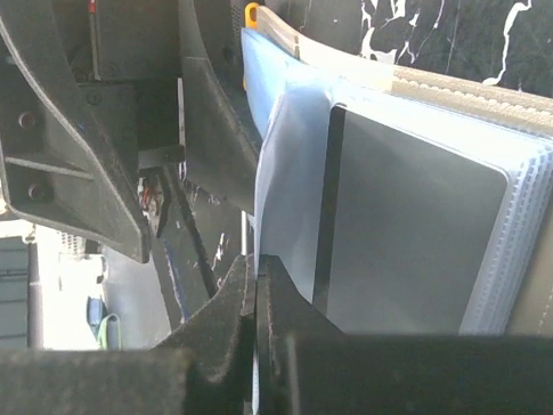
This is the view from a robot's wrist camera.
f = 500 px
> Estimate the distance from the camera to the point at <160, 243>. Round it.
about 61 cm
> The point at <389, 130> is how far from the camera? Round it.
about 13 cm
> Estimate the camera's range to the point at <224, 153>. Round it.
about 21 cm
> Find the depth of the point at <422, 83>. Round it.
about 13 cm
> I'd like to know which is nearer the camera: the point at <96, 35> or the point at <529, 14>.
the point at <529, 14>
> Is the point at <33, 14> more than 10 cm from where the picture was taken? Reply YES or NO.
YES
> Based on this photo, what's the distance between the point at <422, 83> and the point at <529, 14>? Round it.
about 5 cm
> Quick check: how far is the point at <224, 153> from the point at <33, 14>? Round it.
about 9 cm
